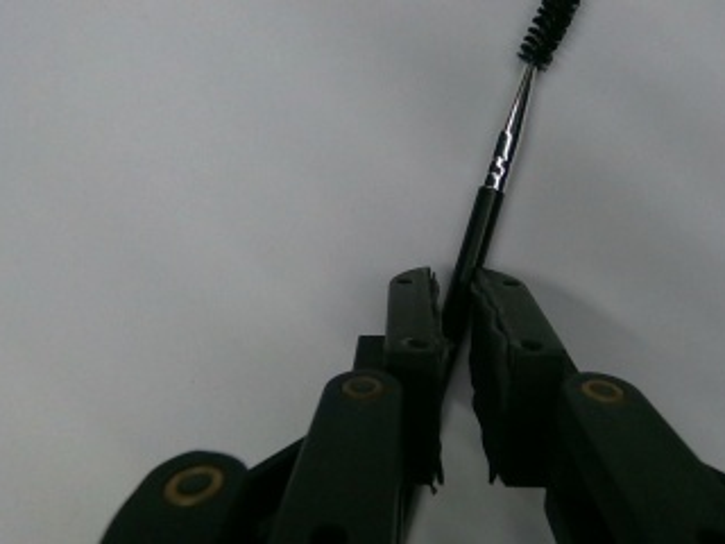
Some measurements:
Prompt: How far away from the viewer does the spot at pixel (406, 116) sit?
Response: Roughly 4.5 inches.

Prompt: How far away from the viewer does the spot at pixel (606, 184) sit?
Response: Roughly 4.2 inches.

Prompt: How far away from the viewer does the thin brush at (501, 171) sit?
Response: Roughly 4.3 inches.

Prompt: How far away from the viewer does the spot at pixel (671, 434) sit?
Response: Roughly 2.2 inches.

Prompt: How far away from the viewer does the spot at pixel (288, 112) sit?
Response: Roughly 4.6 inches.

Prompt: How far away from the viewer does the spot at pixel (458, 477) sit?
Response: Roughly 4.2 inches.

